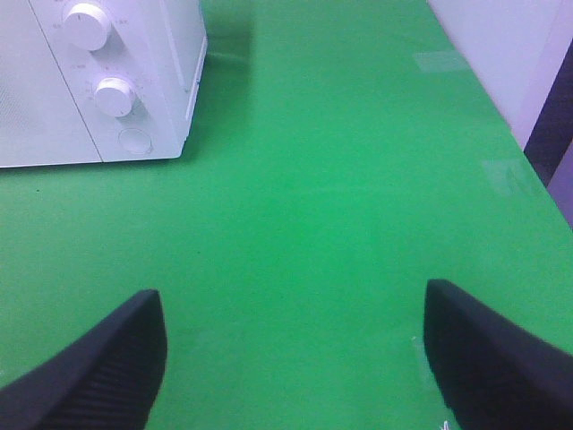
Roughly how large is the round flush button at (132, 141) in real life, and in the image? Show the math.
Actual span ≈ 3.5 cm
Edge pixels: (119, 141), (150, 141)
Span in the image = 150 - 119 = 31 px
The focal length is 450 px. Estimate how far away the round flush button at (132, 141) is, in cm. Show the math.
Distance from the camera = focal length * actual span / span in the image = 450 * 3.5 / 31 = 50.8 cm
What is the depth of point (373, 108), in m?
0.620
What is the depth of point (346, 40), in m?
0.750
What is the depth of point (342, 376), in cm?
36.1
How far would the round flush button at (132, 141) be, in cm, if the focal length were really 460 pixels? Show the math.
Distance from the camera = focal length * actual span / span in the image = 460 * 3.5 / 31 = 51.9 cm
